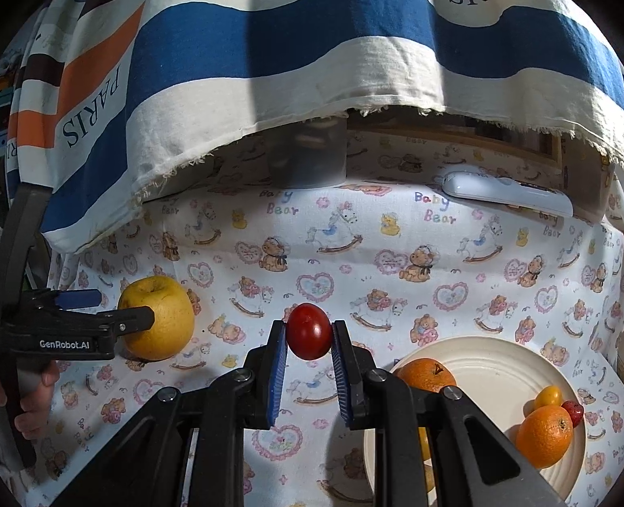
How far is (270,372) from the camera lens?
0.264 ft

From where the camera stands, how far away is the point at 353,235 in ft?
0.669

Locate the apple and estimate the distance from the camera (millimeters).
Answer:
(157, 318), 188 millimeters

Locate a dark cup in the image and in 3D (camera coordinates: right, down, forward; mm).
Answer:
(307,153), at (-4, -88, 204)

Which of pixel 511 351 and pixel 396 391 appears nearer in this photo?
pixel 396 391

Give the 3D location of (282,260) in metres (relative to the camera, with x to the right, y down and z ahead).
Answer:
(-0.028, 0.007, 0.232)

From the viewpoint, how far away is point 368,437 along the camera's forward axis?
4.63 inches

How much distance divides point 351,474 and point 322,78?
0.259 meters

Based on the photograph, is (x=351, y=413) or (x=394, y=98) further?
(x=394, y=98)

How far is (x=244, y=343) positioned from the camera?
23.9 cm

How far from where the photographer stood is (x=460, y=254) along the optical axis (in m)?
0.190

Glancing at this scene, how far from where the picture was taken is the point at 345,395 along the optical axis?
73mm

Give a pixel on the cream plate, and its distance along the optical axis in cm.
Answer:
[499,367], 16.3 cm

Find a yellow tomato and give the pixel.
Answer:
(549, 396)

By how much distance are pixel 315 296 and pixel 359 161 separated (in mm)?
170

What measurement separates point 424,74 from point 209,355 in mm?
295

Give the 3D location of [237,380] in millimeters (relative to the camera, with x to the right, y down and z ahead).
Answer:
(-26, 43, 74)

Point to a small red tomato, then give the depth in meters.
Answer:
[309,331], 0.109 meters

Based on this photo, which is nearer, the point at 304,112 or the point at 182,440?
the point at 182,440

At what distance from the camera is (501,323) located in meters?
0.202

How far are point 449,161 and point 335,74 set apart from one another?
0.697 ft

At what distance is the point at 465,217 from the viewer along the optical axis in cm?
17.7
